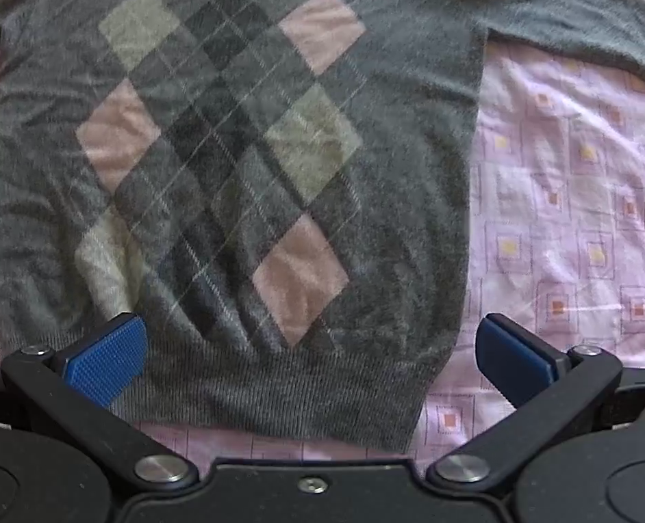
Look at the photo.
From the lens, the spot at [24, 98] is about 337 mm away.
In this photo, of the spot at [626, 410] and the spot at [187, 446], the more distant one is the spot at [187, 446].
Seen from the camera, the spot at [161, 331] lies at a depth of 324 mm.
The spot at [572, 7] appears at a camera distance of 397 mm.
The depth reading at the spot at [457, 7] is 380 mm.
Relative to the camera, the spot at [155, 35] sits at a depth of 355 mm.
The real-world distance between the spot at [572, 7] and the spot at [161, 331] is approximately 450 mm.
